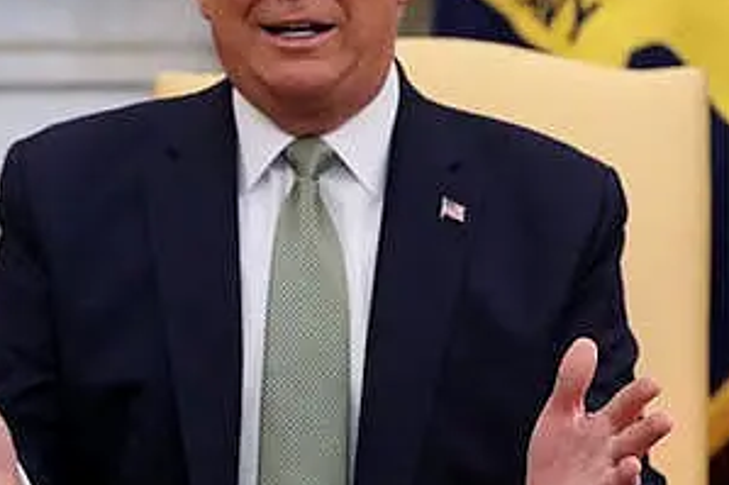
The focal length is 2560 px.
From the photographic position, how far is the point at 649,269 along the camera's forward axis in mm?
2910

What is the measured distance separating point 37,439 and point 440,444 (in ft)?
1.16

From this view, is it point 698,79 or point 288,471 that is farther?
point 698,79

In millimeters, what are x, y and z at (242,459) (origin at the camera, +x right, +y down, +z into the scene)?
(-106, 189, 2237)

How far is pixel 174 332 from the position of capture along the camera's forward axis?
2.23 metres

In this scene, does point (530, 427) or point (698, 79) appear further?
point (698, 79)

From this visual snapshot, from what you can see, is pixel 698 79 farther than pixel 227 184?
Yes

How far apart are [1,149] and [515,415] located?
1873 mm

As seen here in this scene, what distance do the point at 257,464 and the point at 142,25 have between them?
182 cm

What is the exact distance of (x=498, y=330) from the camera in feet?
7.43

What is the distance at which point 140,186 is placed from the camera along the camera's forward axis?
231 cm

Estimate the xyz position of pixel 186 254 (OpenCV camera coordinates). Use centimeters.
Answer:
(-16, 1, 227)

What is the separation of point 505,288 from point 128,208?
0.35 metres

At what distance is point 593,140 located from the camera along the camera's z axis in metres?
2.93

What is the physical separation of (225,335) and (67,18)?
5.91ft

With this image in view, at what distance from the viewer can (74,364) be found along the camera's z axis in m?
2.24

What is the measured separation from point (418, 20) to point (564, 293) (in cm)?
180

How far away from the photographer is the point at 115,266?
227 centimetres

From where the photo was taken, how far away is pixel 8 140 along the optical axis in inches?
156

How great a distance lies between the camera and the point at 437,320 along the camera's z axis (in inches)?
88.3

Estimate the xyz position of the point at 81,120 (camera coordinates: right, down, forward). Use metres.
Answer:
(-0.26, -0.11, 2.38)
